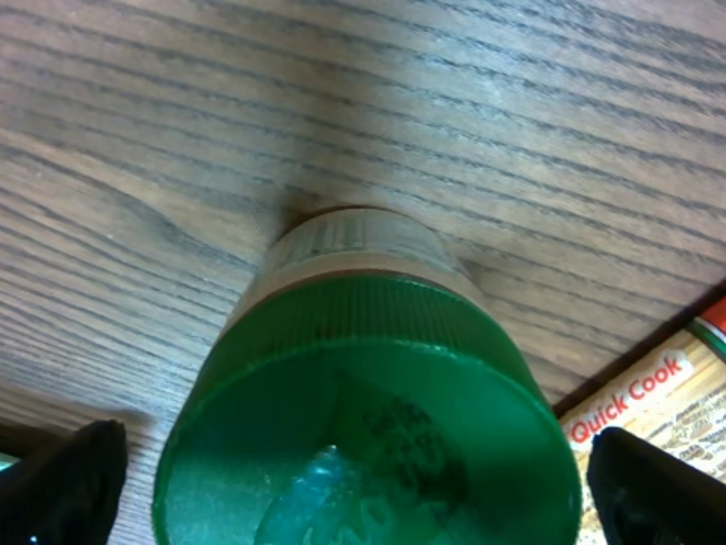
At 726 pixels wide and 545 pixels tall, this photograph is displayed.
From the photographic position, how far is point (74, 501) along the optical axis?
79 millimetres

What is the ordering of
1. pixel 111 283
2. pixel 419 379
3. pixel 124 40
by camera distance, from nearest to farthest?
1. pixel 419 379
2. pixel 124 40
3. pixel 111 283

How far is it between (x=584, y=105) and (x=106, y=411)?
17.8 centimetres

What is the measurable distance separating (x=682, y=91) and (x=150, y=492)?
0.215 m

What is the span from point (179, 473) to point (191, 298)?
8.6 centimetres

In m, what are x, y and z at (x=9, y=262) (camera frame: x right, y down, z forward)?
(-0.108, -0.003, 0.148)

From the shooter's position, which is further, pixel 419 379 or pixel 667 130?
pixel 667 130

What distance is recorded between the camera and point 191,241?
14.7 centimetres

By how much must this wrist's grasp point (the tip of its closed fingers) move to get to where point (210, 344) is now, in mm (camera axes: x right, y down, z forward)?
(-48, -11, 63)

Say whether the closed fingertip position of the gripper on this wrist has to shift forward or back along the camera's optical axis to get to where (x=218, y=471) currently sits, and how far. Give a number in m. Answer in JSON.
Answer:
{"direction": "back", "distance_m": 0.021}

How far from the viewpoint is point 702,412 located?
0.462 ft

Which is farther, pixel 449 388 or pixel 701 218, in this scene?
pixel 701 218

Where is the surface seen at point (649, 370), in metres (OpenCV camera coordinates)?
(0.087, 0.030, 0.149)

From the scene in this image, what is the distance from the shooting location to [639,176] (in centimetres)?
14.2

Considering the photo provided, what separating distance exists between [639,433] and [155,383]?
15.3 centimetres

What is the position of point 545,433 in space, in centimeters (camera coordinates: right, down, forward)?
(2.8, 2.5, 7.5)

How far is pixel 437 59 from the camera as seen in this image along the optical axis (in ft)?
0.431

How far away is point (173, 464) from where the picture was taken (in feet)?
0.240

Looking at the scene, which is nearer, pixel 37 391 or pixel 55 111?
pixel 55 111

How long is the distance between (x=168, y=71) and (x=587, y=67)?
0.114 metres

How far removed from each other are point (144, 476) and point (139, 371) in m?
0.043

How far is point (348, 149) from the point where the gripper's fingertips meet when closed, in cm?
8.2

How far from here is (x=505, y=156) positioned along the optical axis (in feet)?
0.459

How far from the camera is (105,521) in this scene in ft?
0.290

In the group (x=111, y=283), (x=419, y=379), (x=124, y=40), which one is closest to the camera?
(x=419, y=379)

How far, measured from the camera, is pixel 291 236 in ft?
0.451

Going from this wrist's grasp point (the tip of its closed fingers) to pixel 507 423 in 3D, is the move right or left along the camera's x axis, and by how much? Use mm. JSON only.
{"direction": "right", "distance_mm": 23}
